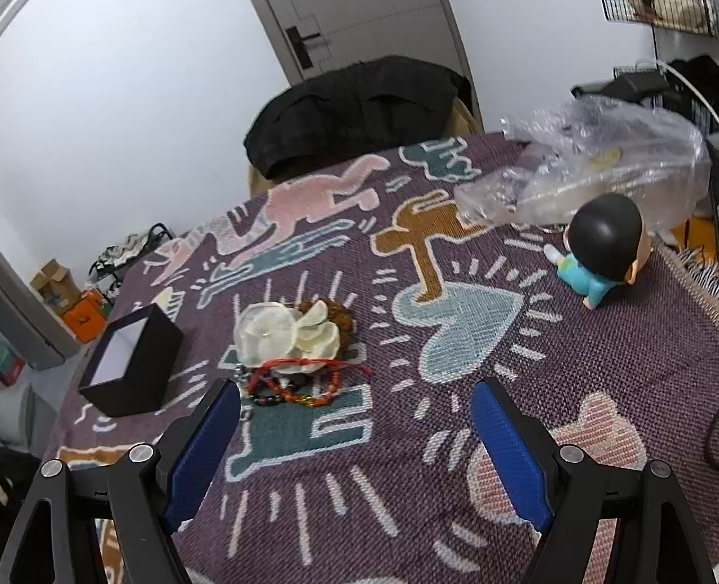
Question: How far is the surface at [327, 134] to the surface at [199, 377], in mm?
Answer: 556 millimeters

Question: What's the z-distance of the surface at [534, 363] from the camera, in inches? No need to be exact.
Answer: 9 inches

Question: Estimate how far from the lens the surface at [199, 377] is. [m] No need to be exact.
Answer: 0.33 meters

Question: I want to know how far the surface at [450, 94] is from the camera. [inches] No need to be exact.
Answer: 24 inches

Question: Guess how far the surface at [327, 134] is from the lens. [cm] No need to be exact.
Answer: 68 centimeters

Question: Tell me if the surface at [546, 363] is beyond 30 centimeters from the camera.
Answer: no

